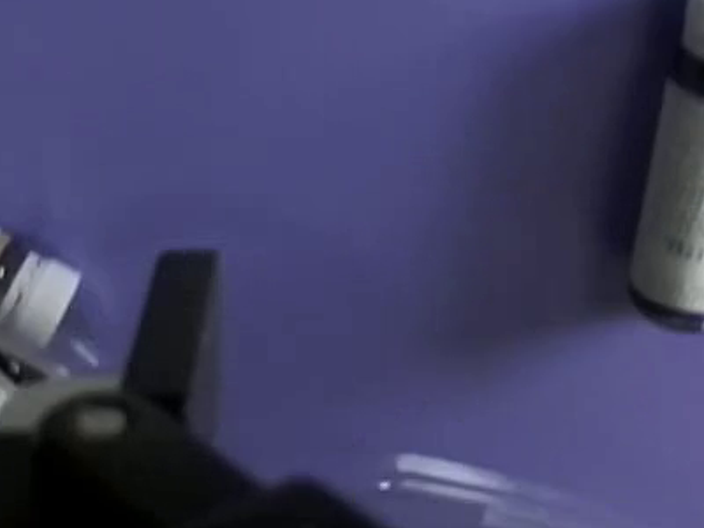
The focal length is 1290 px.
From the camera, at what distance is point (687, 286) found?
27.5cm

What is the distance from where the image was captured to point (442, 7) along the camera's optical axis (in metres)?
0.273

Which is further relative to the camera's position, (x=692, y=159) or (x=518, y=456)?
(x=518, y=456)

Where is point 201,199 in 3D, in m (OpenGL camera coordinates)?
(-0.035, 0.015, -0.302)

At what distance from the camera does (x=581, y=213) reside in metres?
0.298

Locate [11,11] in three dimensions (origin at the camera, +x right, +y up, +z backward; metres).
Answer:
(-0.075, 0.056, -0.280)

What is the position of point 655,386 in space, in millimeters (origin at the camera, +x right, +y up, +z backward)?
(75, -30, -323)

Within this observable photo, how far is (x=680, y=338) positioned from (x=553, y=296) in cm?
3.3

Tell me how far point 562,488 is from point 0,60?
0.178 m

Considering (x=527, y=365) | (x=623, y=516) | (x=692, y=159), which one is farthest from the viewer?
(x=623, y=516)

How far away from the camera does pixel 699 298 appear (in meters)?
0.277

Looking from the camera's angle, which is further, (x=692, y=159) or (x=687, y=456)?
(x=687, y=456)

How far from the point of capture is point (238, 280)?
1.029 feet

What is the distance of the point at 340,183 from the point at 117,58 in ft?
0.191

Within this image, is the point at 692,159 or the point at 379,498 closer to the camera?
the point at 692,159

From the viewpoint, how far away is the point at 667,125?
265 mm

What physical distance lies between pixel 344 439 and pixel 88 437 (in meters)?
0.227

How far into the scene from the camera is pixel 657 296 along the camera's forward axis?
28.0 cm

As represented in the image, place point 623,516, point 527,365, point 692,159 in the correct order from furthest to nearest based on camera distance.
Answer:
point 623,516 > point 527,365 > point 692,159

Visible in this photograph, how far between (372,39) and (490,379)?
0.095 meters

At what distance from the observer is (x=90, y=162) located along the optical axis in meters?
0.299

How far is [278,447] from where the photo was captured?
34.1 centimetres

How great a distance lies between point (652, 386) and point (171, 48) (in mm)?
143
